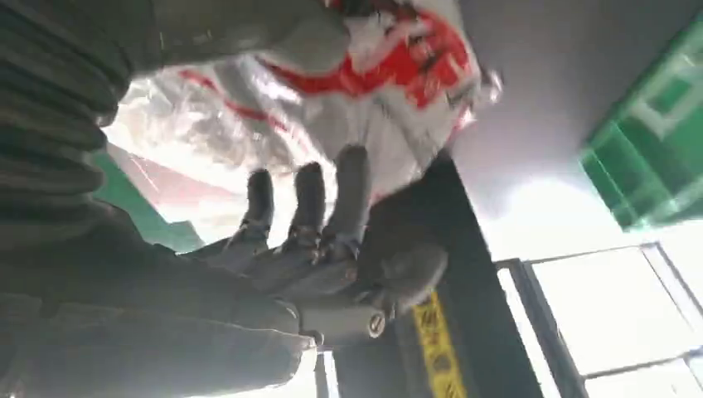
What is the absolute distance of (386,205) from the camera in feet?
1.131

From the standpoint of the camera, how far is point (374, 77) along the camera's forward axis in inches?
6.43

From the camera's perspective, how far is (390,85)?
0.551ft
